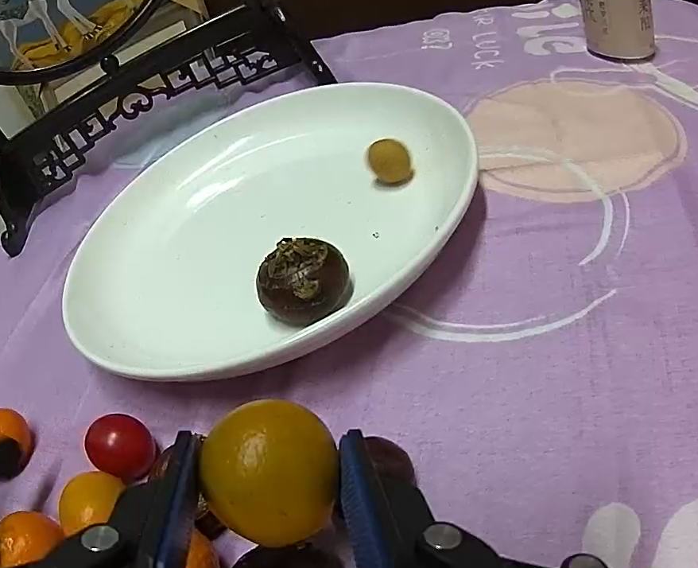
What's the distance from my viewpoint to the dark brown fruit at (304,282)? Tell me briefly. 0.208 metres, roughly.
Quick one: depth of pixel (631,496)? Tell me briefly. About 0.132 metres from the camera.
depth check: the white oval plate at (153,312) vs pixel (584,402), which is farther
Tell me briefly. the white oval plate at (153,312)
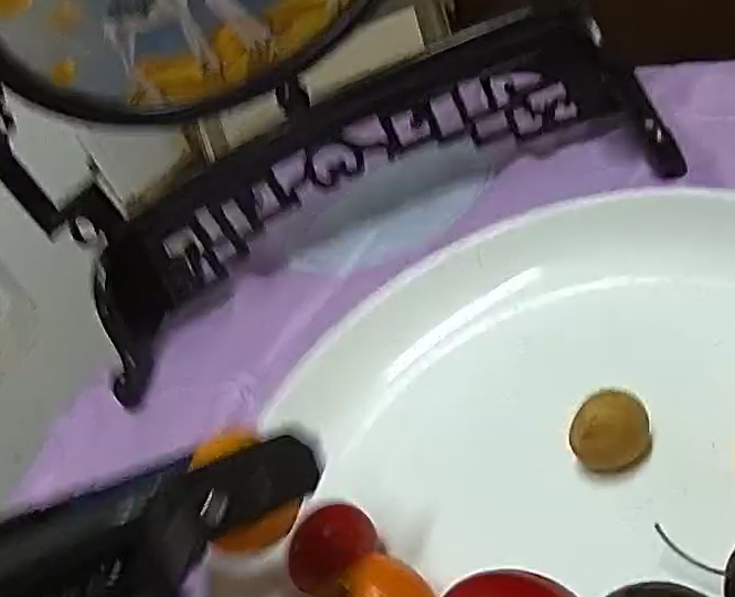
What's the distance from my viewpoint to the small tan fruit at (609,432)? Tell me briefly. 0.191 metres, roughly.
Quick one: depth of the small red fruit at (333,544)? Tell me briefly. About 0.204 metres from the camera.
depth check: pixel (228,279) vs pixel (361,337), which is farther
Tell me briefly. pixel (228,279)
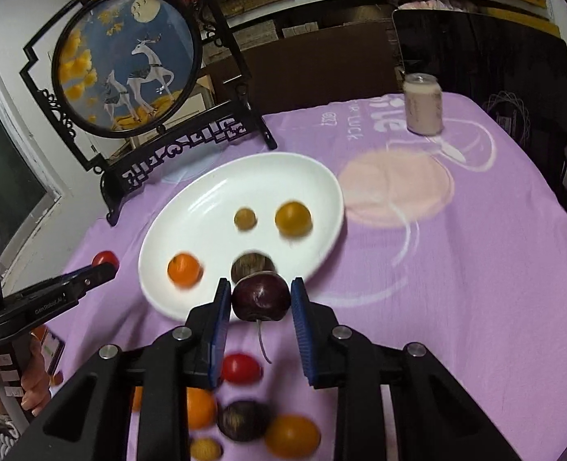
What's the distance from my viewpoint to the pale can at (424,105)? Tell me briefly. 0.298 metres, roughly.
Quick one: depth of pixel (413,249)? Tell me briefly. About 0.219 metres from the camera.
depth check: the dark purple fruit at (261,297) vs pixel (239,57), which is farther
Tell me briefly. pixel (239,57)
